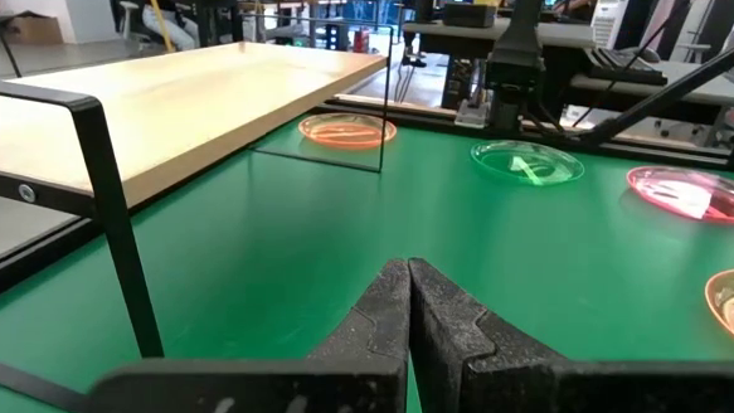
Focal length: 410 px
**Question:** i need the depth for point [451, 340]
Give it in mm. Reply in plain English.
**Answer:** Along the camera's viewing axis, point [451, 340] is 65 mm out.

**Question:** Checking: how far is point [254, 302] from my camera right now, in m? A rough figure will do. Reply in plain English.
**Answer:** The distance from the camera to point [254, 302] is 0.32 m.

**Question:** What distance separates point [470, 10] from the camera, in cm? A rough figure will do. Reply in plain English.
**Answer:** Point [470, 10] is at a depth of 108 cm.

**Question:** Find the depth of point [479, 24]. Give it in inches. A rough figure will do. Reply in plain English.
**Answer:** Point [479, 24] lies at roughly 43 in from the camera.

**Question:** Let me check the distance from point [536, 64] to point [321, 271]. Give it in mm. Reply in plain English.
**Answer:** Point [536, 64] and point [321, 271] sit about 485 mm from each other.

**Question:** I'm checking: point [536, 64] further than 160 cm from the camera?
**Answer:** No.

